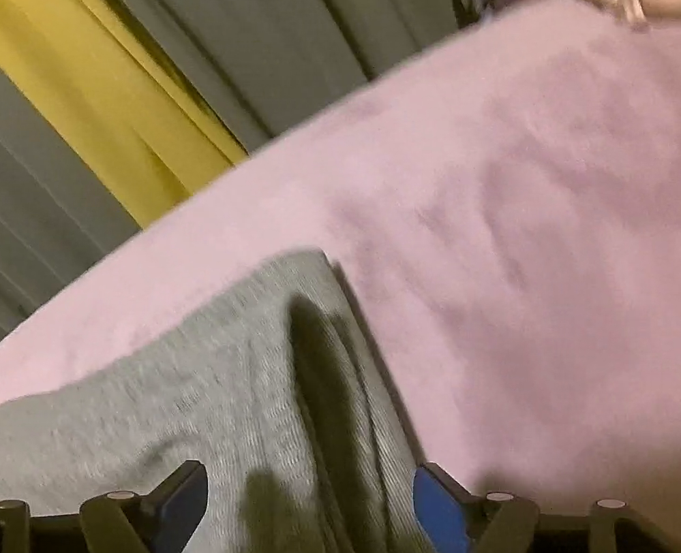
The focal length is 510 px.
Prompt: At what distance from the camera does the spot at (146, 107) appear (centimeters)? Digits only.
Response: 99.2

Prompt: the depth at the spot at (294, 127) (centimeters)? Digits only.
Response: 113.3

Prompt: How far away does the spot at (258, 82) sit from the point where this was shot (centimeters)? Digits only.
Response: 105.0

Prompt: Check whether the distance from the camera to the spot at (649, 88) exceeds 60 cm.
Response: nope

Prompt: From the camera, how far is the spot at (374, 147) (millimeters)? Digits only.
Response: 397

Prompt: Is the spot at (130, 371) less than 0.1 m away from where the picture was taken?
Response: nope

